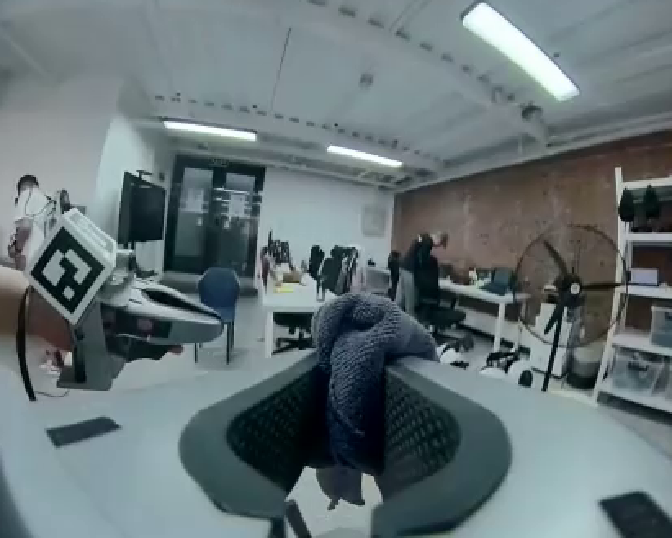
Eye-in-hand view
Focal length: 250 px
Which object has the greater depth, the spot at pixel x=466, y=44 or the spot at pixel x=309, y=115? The spot at pixel x=309, y=115
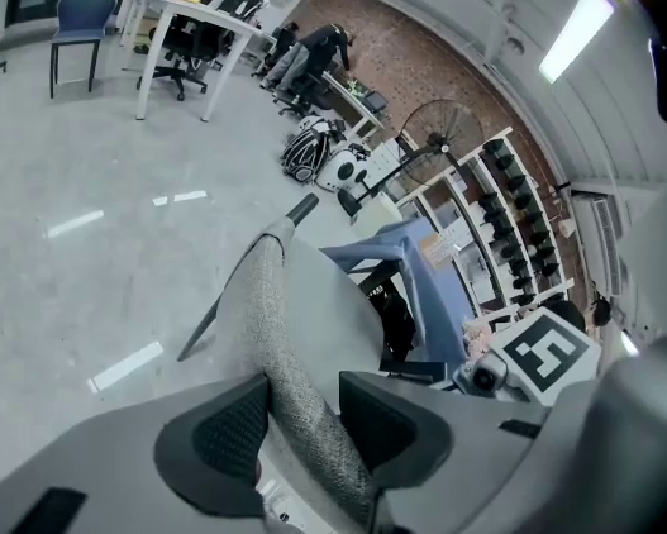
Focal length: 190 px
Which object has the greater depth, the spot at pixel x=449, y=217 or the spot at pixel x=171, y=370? The spot at pixel x=449, y=217
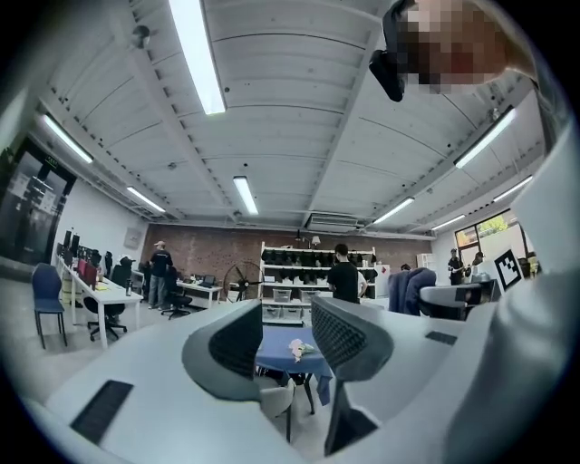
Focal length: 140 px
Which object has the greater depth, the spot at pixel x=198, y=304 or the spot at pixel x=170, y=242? The spot at pixel x=170, y=242
